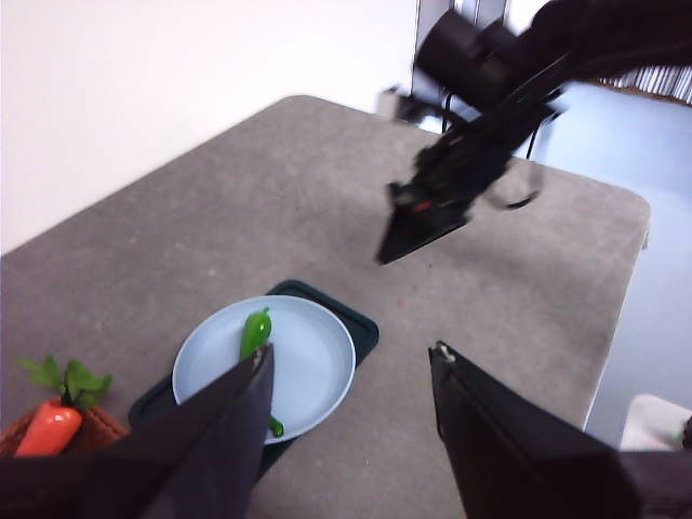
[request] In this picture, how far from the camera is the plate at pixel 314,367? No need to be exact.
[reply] 58 cm
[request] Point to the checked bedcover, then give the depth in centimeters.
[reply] Not in view
